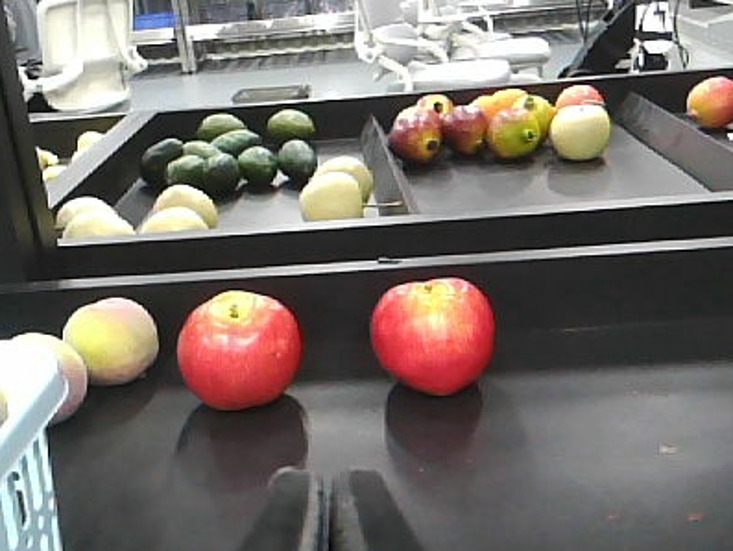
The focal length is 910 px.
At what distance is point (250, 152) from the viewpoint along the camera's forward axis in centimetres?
135.7

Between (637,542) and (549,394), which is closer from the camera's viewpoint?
(637,542)

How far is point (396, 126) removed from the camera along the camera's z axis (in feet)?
4.606

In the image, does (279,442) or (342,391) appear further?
(342,391)

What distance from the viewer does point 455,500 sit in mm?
600

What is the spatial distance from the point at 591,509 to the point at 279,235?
453 millimetres

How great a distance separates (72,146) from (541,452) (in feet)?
3.985

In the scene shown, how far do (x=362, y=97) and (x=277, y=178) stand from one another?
0.925ft

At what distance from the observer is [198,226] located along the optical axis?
39.41 inches

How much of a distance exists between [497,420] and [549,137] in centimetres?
85.2

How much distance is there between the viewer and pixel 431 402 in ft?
2.386

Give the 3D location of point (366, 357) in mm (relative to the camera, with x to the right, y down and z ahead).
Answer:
(-1, 74, 812)

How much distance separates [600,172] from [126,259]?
700 mm

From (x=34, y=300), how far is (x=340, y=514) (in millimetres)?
787

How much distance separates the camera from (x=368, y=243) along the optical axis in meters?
0.925

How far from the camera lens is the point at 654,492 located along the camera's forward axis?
59.3 cm

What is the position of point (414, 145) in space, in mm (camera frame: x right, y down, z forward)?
(70, -194, 1375)

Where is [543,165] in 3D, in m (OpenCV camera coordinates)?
(0.260, -0.161, 1.370)

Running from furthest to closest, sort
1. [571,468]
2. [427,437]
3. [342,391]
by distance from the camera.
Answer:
1. [342,391]
2. [427,437]
3. [571,468]

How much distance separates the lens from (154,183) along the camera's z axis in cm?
136.7

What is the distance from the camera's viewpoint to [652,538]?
54.8cm

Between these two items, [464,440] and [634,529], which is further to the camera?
[464,440]

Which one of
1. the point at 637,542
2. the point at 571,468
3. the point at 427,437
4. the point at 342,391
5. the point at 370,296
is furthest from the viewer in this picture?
the point at 370,296
